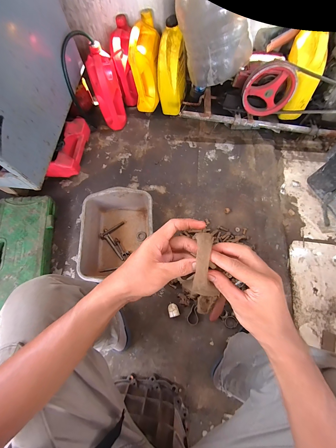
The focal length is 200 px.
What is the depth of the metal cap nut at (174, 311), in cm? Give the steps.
Opposite edges: (171, 303), (175, 317)
True span: about 5.4 cm
Apparent span = sqrt((175 - 171)^2 + (317 - 303)^2) = 15 px
Distance from the camera = focal length * true span / apparent span = 200 * 5.4 / 15 = 72.0 cm
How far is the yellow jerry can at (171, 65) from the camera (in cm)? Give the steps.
Opposite edges: (172, 15), (171, 115)
True span: about 46.6 cm
Apparent span = sqrt((172 - 171)^2 + (115 - 15)^2) = 100 px
Distance from the camera = focal length * true span / apparent span = 200 * 46.6 / 100 = 93.2 cm
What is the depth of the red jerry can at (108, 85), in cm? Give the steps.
Opposite edges: (93, 43), (120, 130)
True span: about 42.2 cm
Apparent span = sqrt((120 - 93)^2 + (130 - 43)^2) = 91 px
Distance from the camera = focal length * true span / apparent span = 200 * 42.2 / 91 = 92.7 cm
